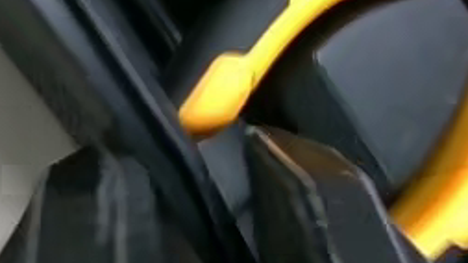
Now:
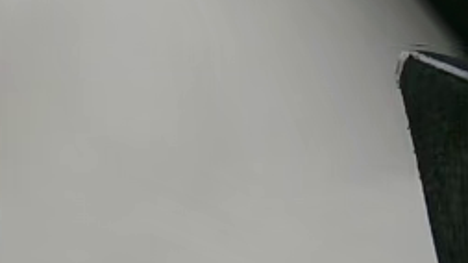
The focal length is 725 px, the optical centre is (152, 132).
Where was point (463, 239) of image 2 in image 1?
on the gripper
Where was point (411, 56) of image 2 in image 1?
on the gripper
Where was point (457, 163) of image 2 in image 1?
on the gripper
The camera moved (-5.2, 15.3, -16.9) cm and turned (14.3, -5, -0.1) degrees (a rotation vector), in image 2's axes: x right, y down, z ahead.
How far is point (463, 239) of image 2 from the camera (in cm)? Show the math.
Same point in image 1: it moves with the camera, so can't triangulate
Depth ~ 8.1 cm
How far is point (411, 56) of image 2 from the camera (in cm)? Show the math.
Same point in image 1: it moves with the camera, so can't triangulate
Depth ~ 9.7 cm
